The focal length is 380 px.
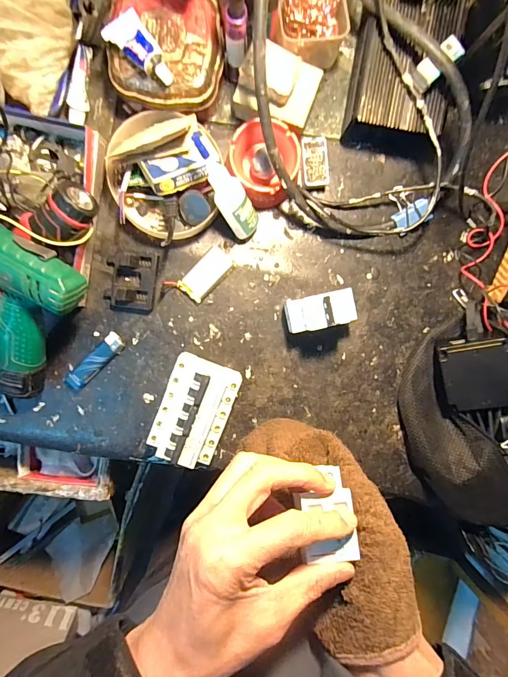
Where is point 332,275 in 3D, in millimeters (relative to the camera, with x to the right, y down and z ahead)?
(100, -80, 476)

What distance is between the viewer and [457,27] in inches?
15.60

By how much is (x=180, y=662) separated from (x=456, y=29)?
0.603m

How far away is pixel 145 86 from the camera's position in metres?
0.395

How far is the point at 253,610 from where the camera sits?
0.227 meters

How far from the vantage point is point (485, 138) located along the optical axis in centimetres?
46.9

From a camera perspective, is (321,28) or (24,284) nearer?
(24,284)

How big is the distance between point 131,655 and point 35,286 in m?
0.298

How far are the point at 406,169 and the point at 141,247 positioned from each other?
0.342 meters

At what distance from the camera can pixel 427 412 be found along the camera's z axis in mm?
480

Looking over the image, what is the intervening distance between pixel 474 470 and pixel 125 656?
1.334 ft

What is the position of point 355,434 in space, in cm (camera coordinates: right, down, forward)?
(13.4, 12.6, 49.5)

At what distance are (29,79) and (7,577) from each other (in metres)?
1.170

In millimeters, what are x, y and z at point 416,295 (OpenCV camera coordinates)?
(210, -55, 483)

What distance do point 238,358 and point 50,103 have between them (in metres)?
0.353

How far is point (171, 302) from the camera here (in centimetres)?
46.6

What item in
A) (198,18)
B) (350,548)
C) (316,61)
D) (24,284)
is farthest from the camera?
(316,61)

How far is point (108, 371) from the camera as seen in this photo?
46.9 centimetres

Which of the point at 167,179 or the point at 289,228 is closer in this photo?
the point at 167,179

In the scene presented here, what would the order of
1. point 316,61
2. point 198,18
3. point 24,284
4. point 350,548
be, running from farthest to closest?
point 316,61 > point 198,18 > point 24,284 > point 350,548

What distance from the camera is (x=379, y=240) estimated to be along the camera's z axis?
18.68 inches

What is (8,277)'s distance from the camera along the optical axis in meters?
0.350
